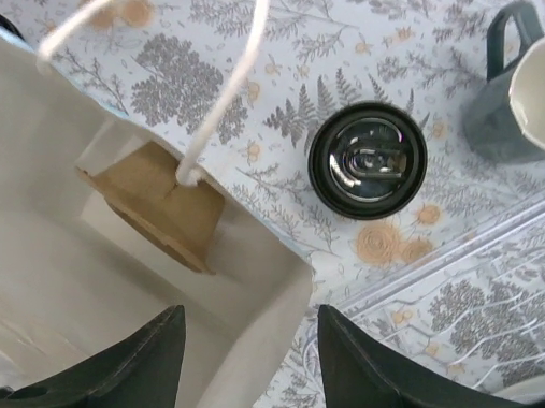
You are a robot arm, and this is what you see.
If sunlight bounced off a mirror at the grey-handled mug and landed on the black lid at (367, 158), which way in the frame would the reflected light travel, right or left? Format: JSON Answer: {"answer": "left"}
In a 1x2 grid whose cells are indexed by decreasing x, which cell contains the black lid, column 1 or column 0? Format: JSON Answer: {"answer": "column 0"}
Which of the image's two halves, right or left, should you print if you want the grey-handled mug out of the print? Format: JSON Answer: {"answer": "left"}
